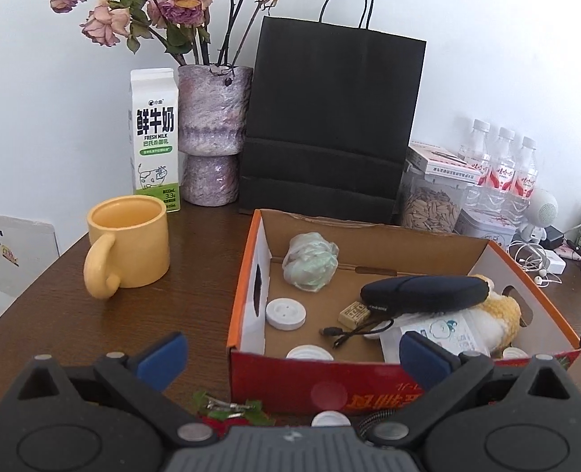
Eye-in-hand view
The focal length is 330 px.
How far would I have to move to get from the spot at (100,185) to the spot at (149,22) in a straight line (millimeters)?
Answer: 401 millimeters
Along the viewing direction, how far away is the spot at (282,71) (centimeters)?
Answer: 46.4 centimeters
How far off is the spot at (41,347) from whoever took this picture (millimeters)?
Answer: 241 millimeters
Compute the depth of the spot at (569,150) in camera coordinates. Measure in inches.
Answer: 21.3 inches
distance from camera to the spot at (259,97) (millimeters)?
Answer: 482 millimeters
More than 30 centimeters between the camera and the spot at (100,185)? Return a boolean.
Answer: True
